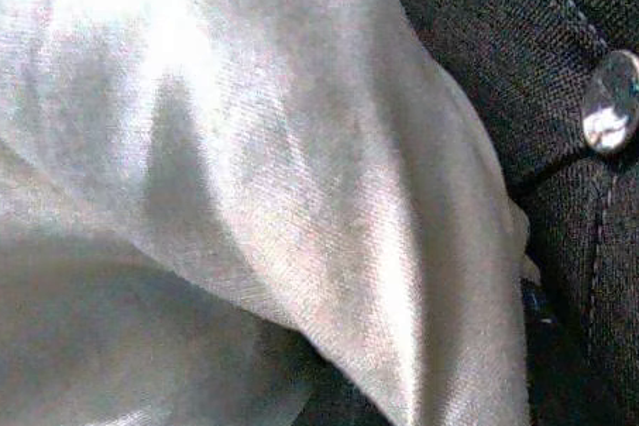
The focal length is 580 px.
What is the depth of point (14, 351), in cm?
6.9
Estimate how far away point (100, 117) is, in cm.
5.7
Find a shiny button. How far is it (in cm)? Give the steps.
Pixel: (611, 98)
Edge pixels: (604, 155), (622, 50)
Size in pixels = √((622 − 604)² + (155 − 50)²) = 107 px
Physical size ≈ 1.4 cm
Depth = focal length × physical size / size in pixels = 580 × 1.4 / 107 = 7.6 cm
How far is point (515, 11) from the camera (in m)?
0.085
